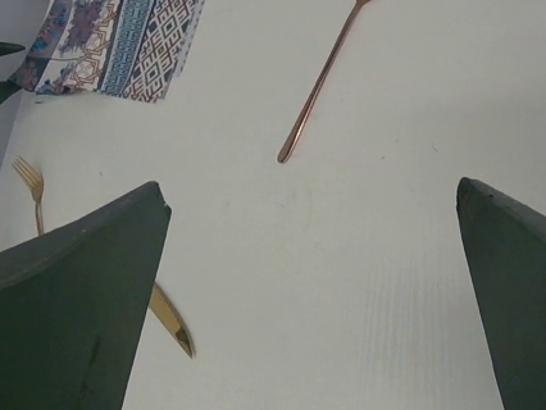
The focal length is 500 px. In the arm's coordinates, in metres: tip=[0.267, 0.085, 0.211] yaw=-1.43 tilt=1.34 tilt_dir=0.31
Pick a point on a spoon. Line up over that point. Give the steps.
Spoon: pixel (335, 53)
Where the gripper would land: (508, 266)
Gap right in the image ≈ -0.119 m
Gap up in the image ≈ 0.189 m
Image right, in the arm's axes = (cos(yaw), sin(yaw)) = (cos(-1.43), sin(-1.43)) = (0.140, -0.990)
Image up, in the arm's axes = (-sin(yaw), cos(yaw)) = (0.990, 0.140)
Move = gap right · image right + gap up · image up = -0.119 · (0.140, -0.990) + 0.189 · (0.990, 0.140) = (0.170, 0.144) m
Goal = tip + move = (0.267, 0.085) + (0.170, 0.144) = (0.437, 0.229) m
Length of the move = √(0.170² + 0.144²) = 0.223 m
Lined up before moving (within 0.02 m)? 0.223 ≥ 0.02, so no
